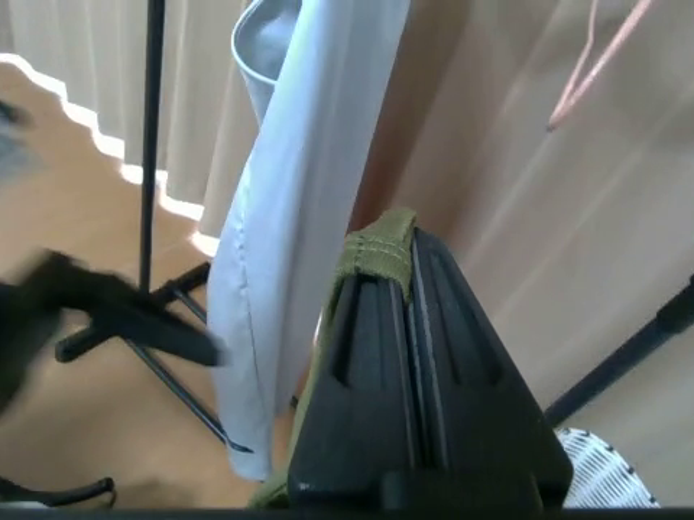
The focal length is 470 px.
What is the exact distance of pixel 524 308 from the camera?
74.5cm

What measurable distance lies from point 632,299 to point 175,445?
78.3 cm

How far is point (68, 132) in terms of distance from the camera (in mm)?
1241

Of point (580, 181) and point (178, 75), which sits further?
point (178, 75)

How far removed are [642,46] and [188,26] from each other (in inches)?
27.34

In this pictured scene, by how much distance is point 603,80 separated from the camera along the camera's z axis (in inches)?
20.73

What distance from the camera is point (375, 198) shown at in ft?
2.596

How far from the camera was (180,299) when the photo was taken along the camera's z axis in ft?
3.357

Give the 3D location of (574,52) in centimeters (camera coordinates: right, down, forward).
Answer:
(26.5, -24.1, 52.9)

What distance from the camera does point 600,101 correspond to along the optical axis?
539mm

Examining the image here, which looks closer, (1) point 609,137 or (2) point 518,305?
(1) point 609,137

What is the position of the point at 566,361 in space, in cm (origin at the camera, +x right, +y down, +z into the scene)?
(36.3, 16.9, 75.4)

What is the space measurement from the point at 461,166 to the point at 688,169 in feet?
0.914

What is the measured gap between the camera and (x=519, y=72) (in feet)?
1.877

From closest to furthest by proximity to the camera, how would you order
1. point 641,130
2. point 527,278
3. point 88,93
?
point 641,130, point 527,278, point 88,93

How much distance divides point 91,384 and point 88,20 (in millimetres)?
706

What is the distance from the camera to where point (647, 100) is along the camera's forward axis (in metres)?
0.513

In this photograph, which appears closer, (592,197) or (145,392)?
(592,197)

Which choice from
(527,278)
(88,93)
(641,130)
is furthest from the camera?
(88,93)

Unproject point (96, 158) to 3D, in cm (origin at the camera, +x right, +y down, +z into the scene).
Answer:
(-63.5, -25.9, 120.7)

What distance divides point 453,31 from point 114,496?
86.1 centimetres

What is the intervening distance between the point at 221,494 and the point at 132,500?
143mm

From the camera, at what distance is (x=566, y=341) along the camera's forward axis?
0.735 meters
